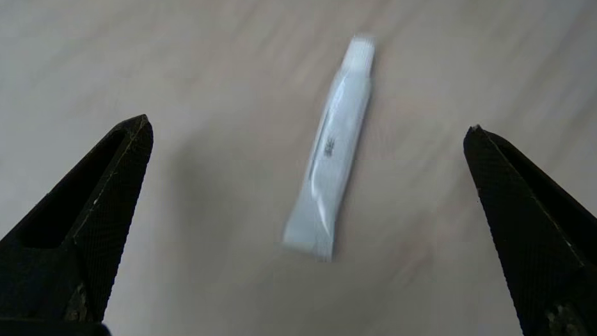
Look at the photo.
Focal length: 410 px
Input: If I'm looking through this camera, how far away is the tube at (x=334, y=150)?
Output: approximately 13.5 cm
Input: Next, the distance between the tube at (x=334, y=150) and the spot at (x=423, y=264).
Output: approximately 4.8 cm
Input: Which one is less deep in the scene, the spot at (x=172, y=299) or the spot at (x=516, y=228)?
Output: the spot at (x=516, y=228)
Input: depth from camera for the spot at (x=187, y=315)
Output: approximately 13.6 cm
